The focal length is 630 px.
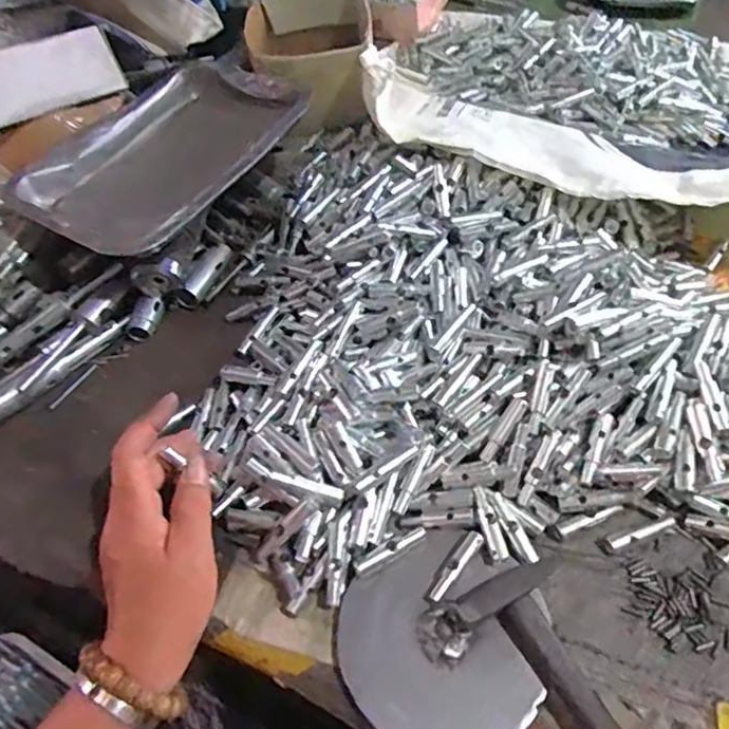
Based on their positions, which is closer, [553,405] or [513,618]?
[513,618]

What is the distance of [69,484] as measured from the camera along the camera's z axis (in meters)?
0.47

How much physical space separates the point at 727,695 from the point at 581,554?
107 mm

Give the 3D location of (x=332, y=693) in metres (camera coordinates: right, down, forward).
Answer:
(-0.019, 0.196, 0.389)

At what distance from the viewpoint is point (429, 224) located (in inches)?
21.44

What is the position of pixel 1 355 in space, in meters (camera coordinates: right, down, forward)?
(-0.307, -0.008, 0.544)

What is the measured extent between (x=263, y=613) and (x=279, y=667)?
3.4cm

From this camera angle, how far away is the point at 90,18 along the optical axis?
59.7cm

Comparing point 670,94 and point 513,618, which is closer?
point 513,618

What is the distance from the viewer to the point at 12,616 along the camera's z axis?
0.84 meters

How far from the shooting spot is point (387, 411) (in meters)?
0.47

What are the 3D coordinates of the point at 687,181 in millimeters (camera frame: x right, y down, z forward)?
(294, -167, 556)

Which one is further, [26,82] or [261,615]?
[26,82]

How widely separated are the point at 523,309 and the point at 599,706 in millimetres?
272

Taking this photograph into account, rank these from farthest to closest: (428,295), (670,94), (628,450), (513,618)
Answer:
(670,94) → (428,295) → (628,450) → (513,618)

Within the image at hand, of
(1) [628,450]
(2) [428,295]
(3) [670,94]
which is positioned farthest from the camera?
(3) [670,94]

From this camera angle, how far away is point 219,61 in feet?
2.42

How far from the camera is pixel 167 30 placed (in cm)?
63.0

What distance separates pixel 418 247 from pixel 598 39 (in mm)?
428

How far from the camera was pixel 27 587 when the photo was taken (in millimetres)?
855

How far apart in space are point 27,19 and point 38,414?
0.38 meters

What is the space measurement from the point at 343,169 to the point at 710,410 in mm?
379

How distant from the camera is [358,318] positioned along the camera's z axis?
1.686ft
